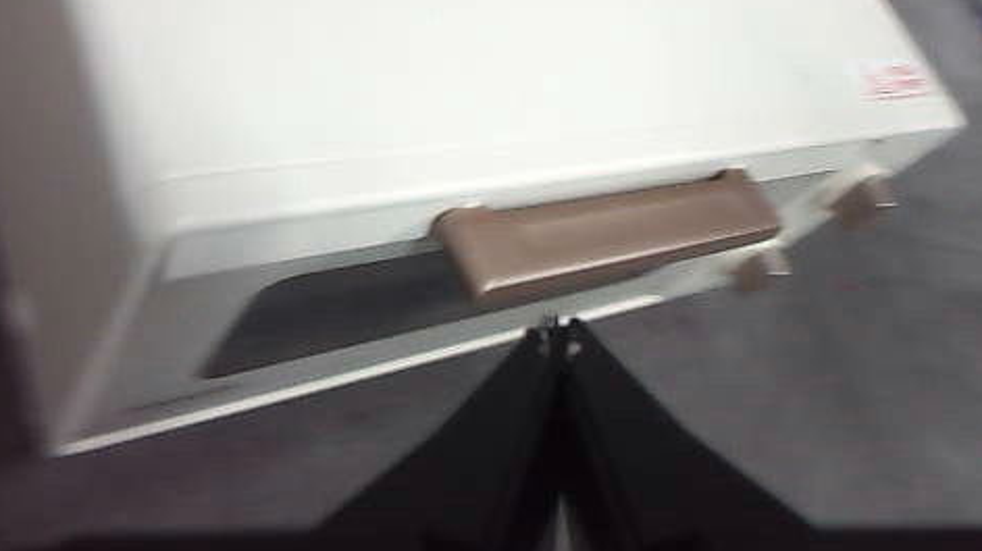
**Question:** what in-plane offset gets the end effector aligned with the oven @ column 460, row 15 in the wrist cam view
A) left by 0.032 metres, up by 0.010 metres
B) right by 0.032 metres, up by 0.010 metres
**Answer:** A

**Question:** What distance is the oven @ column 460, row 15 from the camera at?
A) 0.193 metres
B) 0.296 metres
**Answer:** B

